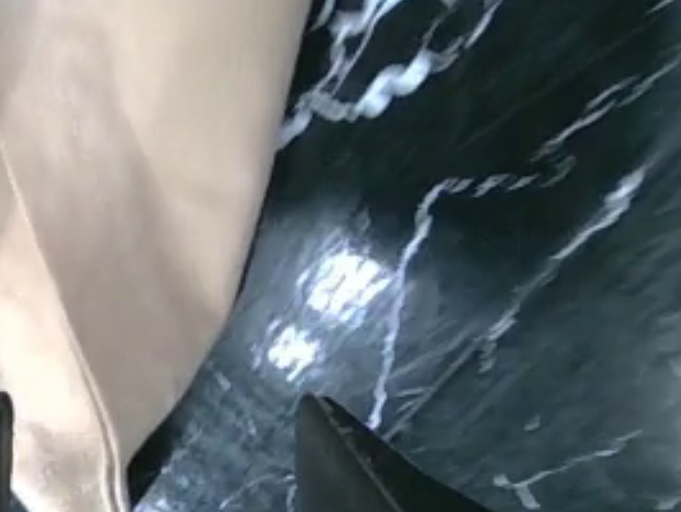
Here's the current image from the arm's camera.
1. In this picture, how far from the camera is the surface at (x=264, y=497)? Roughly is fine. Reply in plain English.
Around 22 cm.
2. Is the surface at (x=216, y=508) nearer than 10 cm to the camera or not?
No.
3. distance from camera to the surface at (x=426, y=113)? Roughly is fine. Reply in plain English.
Around 18 cm.
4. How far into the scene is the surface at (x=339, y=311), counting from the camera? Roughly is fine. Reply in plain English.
Maybe 20 cm.
